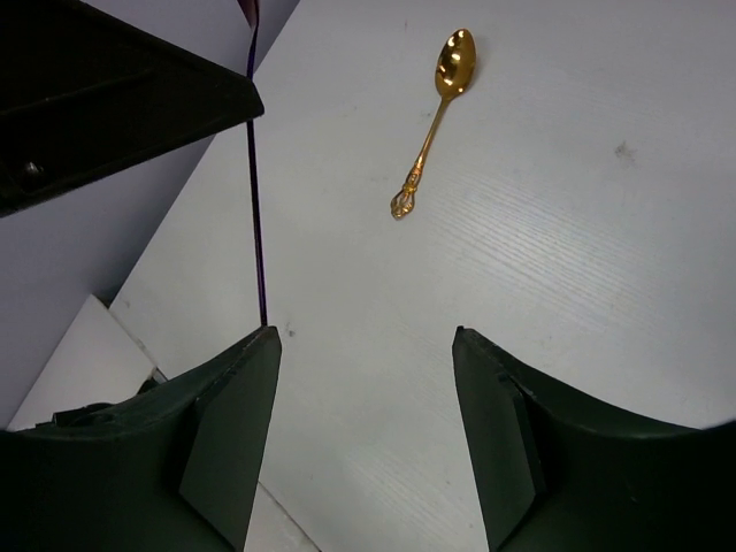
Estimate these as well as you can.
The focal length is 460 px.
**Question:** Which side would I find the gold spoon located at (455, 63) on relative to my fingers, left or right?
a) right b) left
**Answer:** a

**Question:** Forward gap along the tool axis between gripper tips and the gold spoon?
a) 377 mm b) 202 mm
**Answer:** a

